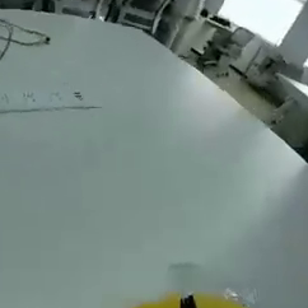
The depth of the surface at (265, 304) is 234mm.
Depth comparison of the surface at (214, 188) and the white table at (94, 194): the farther is the surface at (214, 188).
When the surface at (19, 115) and the surface at (278, 281) are compared by camera distance, the farther is the surface at (19, 115).
Going straight from the white table at (94, 194) to the surface at (208, 231) covers 135mm.
